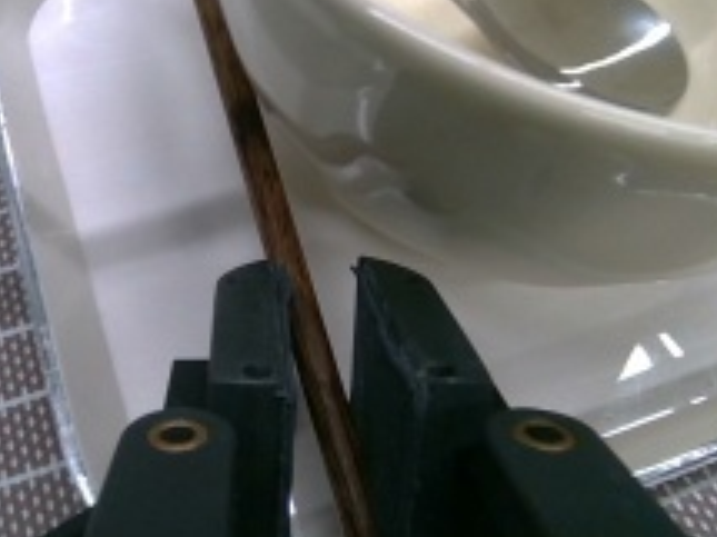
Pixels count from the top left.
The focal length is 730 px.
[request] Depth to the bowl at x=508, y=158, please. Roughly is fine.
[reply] 8 cm
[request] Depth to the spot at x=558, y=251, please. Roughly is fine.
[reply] 10 cm
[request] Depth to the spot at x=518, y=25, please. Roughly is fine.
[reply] 15 cm
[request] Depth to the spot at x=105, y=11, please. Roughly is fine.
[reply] 16 cm
